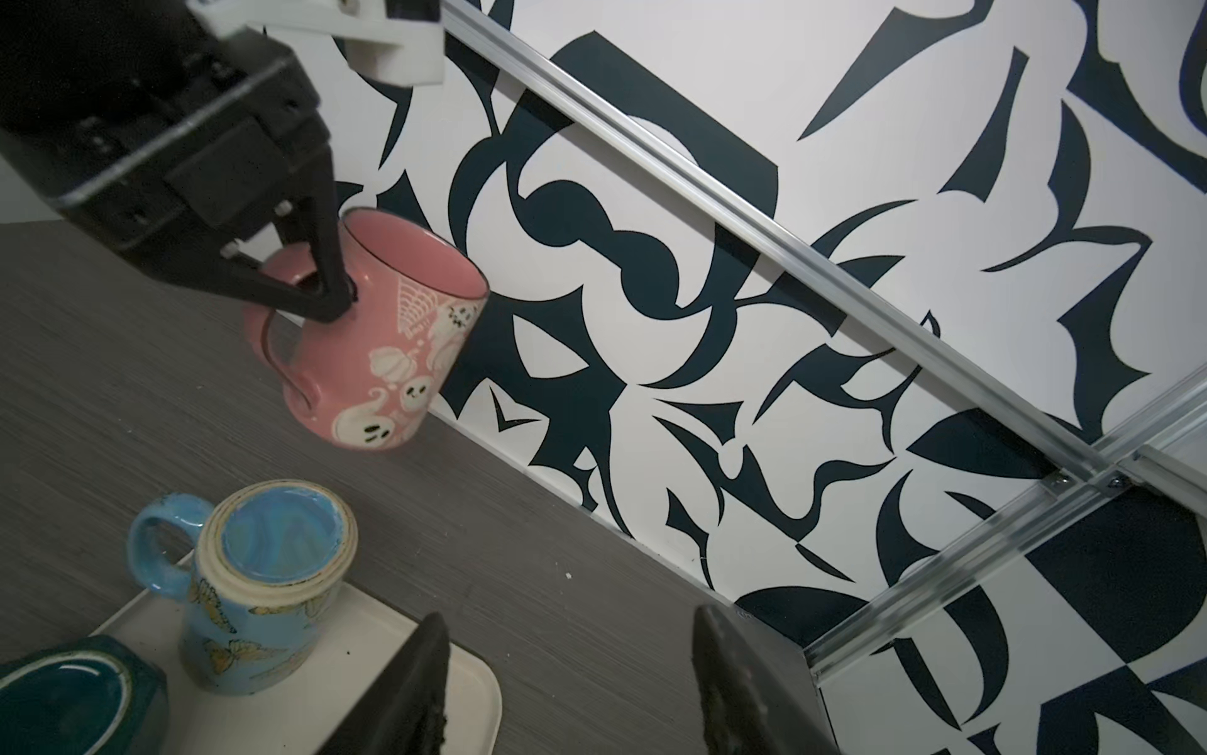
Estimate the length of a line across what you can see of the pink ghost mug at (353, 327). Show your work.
Real size ≈ 13.2 cm
Edges: (301, 423), (410, 223)
Apparent size = √((410 - 301)² + (423 - 223)²) = 228 px
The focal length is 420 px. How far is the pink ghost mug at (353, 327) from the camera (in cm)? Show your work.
Depth = focal length · real size / apparent size = 420 · 13.2 / 228 = 24.3 cm
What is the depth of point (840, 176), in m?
0.433
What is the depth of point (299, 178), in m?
0.140
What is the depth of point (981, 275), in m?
0.443
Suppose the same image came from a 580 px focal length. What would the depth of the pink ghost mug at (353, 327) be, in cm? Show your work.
Depth = focal length · real size / apparent size = 580 · 13.2 / 228 = 33.6 cm
